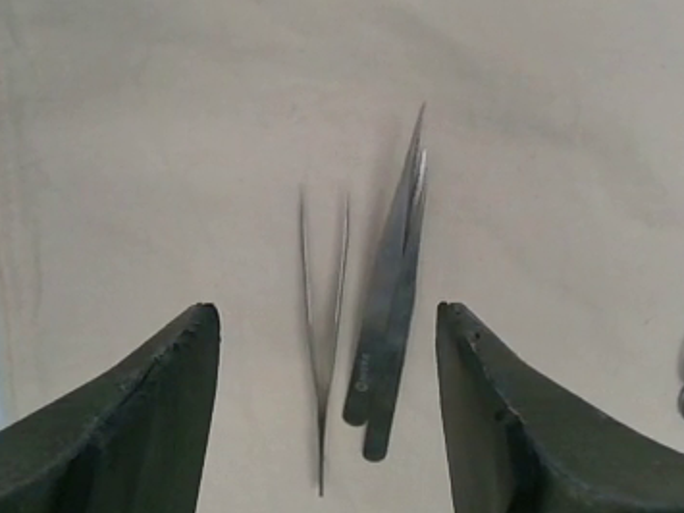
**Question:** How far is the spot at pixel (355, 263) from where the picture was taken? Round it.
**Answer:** Close to 28 centimeters.

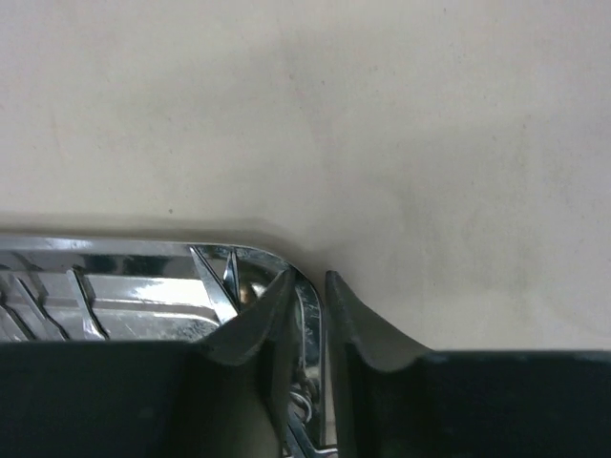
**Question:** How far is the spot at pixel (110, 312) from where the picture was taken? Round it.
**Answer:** Close to 17 centimeters.

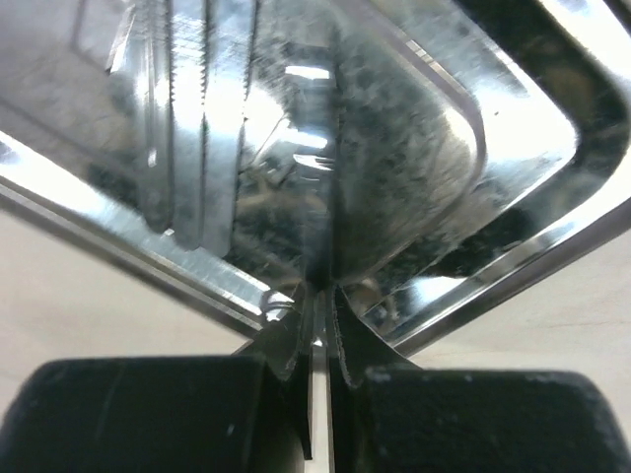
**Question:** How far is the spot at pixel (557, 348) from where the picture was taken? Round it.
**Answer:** Close to 17 centimeters.

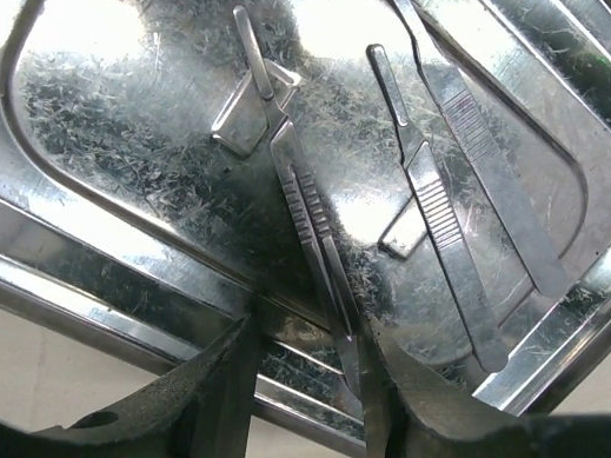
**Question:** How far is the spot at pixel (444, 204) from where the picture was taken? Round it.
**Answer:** Close to 14 centimeters.

